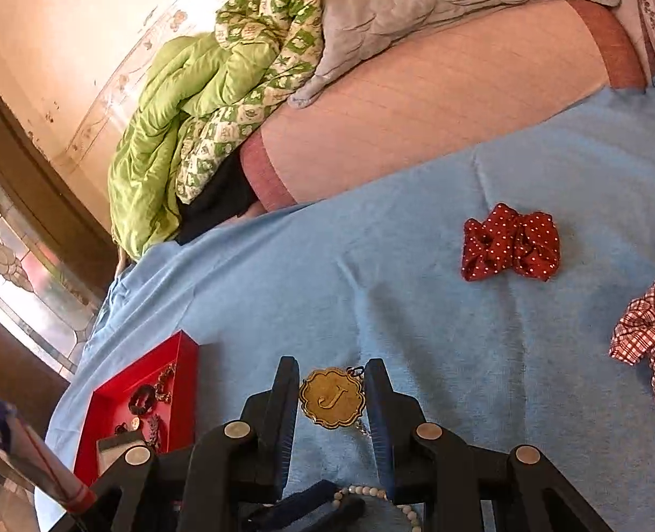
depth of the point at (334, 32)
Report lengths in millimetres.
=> 434
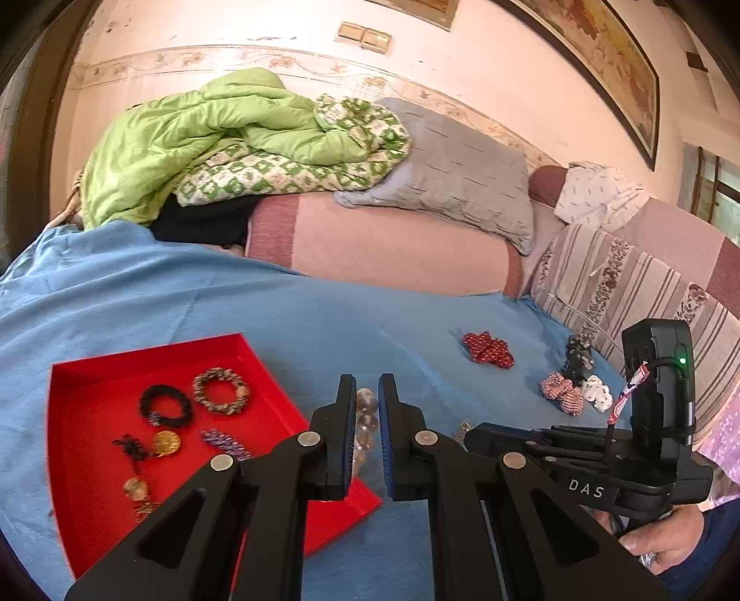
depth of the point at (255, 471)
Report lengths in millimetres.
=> 69
